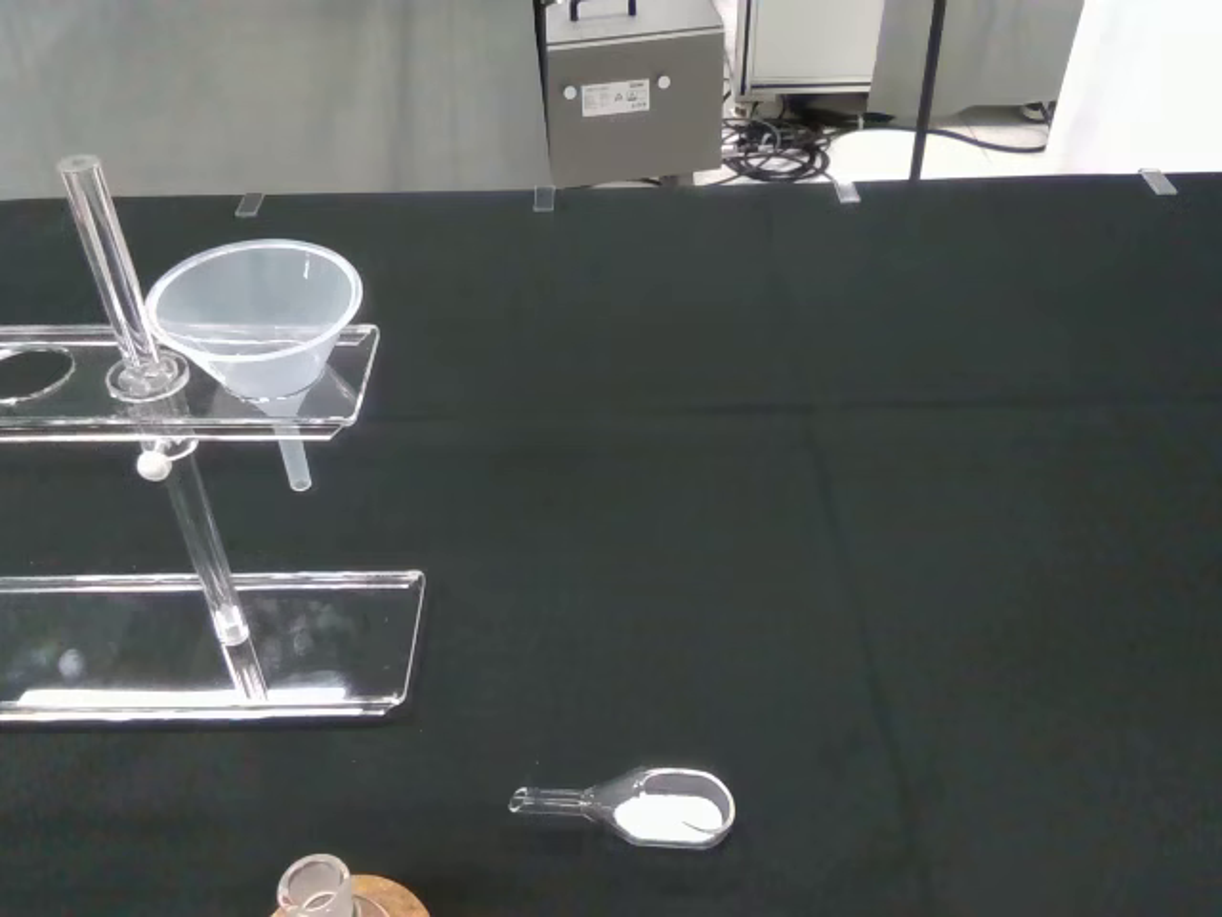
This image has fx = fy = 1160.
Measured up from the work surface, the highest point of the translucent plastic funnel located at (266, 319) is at twenty-three centimetres.
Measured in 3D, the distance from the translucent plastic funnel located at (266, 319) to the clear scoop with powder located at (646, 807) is twenty-nine centimetres.
